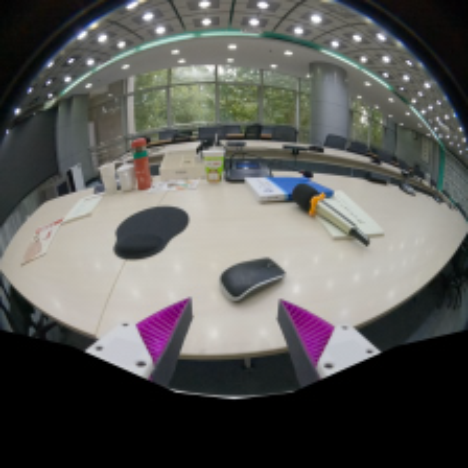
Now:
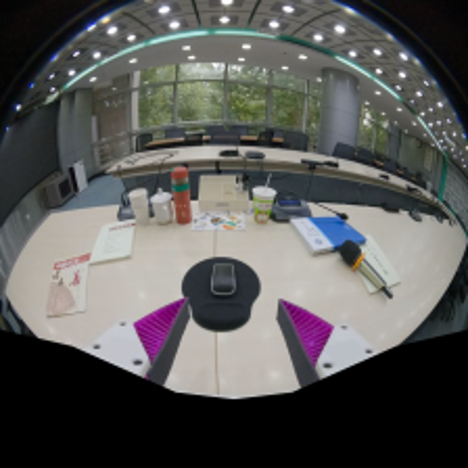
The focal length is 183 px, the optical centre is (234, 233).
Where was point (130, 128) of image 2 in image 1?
[126, 132]
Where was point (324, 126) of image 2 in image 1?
[315, 120]
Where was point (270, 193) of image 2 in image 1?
[219, 150]
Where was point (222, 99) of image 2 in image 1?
[215, 100]
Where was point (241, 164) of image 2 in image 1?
hidden
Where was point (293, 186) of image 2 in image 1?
hidden
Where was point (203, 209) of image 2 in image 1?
[164, 179]
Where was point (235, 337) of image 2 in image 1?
[143, 264]
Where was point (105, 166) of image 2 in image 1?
hidden
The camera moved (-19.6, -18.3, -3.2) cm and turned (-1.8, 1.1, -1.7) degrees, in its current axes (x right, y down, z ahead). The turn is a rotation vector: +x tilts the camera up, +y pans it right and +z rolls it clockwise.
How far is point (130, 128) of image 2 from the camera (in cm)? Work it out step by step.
Same point in image 1: (126, 132)
Lens distortion: too large to triangulate
Estimated depth ≈ 388.9 cm
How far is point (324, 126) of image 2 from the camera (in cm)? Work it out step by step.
Same point in image 1: (315, 120)
Lens distortion: too large to triangulate
Estimated depth ≈ 329.0 cm
